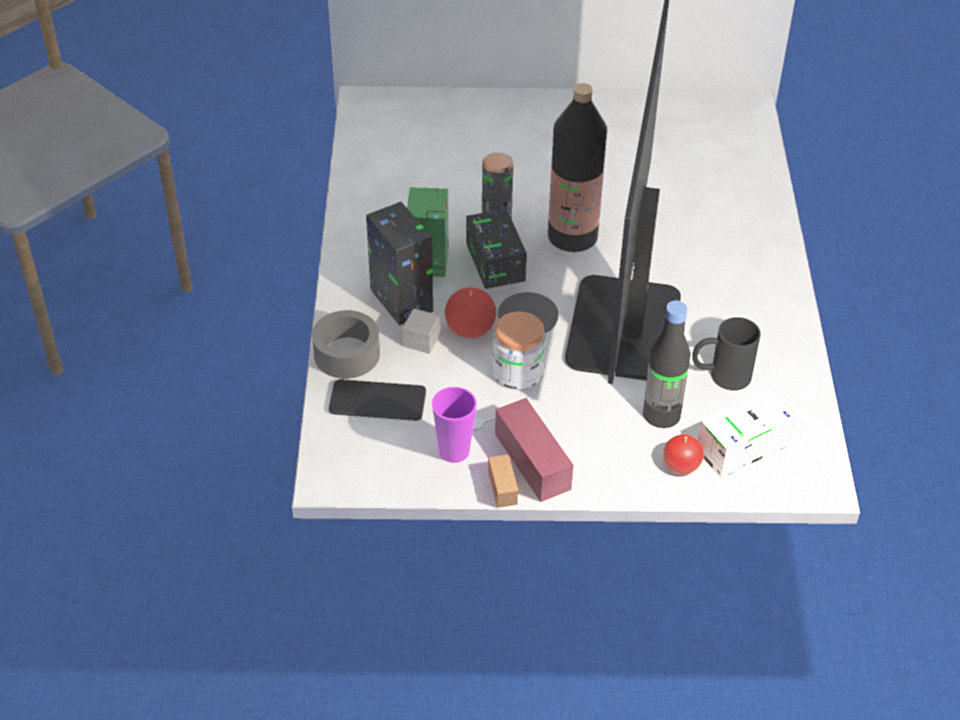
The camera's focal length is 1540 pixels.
Which of the cup at 454,422 and the can at 497,182 is at the front, depth-wise?
Answer:
the cup
What distance separates the block at 421,331 from the camera (feet)? Round it.
Answer:
8 ft
Depth estimate for the spot at 457,434, please. [feet] Round it.
Answer:
7 ft
Measure how far the monitor at 637,251 and the can at 497,182 are from each other. [feet] Round it.
Answer:
1 ft
Based on this photo, what's the distance between the block at 421,331 and the spot at 571,197 (feet)? Round it.
Answer:
1 ft
